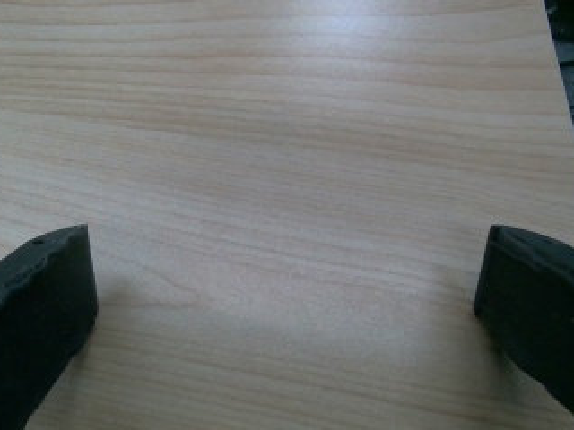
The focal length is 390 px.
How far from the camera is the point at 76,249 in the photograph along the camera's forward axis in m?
0.073

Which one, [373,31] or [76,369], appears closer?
[76,369]

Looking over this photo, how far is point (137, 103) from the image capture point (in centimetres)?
12.3

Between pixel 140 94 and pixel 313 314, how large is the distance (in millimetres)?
89

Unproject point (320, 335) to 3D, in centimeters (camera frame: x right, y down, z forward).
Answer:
(0.8, 2.9, 9.6)

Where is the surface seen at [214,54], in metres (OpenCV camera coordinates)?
(-0.026, -0.057, 0.135)

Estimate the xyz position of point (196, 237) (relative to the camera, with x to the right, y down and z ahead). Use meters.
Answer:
(-0.025, 0.006, 0.104)

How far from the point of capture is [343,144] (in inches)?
4.80

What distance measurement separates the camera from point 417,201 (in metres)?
0.115

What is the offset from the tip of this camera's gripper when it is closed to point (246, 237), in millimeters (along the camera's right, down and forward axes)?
(-10, 0, -7)

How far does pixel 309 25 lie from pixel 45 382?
13.7cm

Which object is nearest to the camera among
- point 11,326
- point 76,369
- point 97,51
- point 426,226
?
point 11,326

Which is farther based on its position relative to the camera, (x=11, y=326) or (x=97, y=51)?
(x=97, y=51)

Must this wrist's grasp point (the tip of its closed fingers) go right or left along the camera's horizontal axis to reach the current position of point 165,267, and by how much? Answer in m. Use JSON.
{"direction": "left", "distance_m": 0.030}

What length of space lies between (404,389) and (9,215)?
0.112 m

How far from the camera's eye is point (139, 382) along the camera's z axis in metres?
0.087

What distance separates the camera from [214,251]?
0.338 ft

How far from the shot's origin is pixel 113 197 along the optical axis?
107mm

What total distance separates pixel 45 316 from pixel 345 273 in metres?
0.069

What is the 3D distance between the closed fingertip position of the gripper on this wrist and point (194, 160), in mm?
35

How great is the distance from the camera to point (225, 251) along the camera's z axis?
10.3 cm

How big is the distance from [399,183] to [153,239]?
0.072 meters

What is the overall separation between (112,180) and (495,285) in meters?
0.100

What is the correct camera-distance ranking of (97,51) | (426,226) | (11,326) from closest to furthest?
(11,326), (426,226), (97,51)

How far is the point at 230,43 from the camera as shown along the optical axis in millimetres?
138

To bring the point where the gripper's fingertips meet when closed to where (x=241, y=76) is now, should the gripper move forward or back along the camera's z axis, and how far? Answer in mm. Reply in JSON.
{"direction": "forward", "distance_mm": 19}

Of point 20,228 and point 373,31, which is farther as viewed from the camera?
point 373,31
